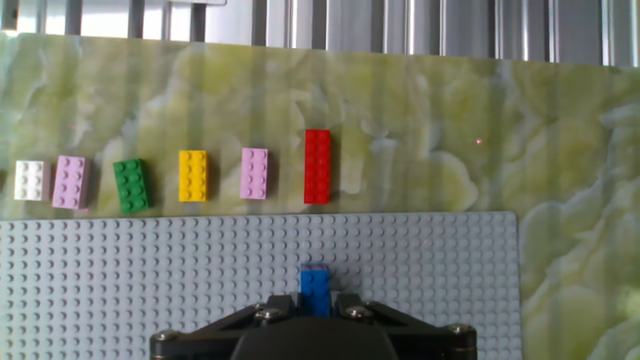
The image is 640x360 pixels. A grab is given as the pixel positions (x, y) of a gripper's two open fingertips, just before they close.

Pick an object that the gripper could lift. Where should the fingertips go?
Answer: [[164, 177], [227, 175]]

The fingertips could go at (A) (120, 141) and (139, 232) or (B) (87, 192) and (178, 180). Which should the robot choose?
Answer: A

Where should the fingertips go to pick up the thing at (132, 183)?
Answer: [[102, 192], [166, 179]]

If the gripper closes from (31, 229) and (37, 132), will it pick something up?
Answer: Yes

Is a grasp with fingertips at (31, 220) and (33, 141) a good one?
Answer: Yes

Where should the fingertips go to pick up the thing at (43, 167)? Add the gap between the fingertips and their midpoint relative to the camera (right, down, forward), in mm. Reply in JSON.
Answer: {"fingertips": [[19, 223], [46, 138]], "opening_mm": 54, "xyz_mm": [-177, 3, 278]}

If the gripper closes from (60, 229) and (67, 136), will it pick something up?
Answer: Yes

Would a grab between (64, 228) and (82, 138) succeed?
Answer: Yes

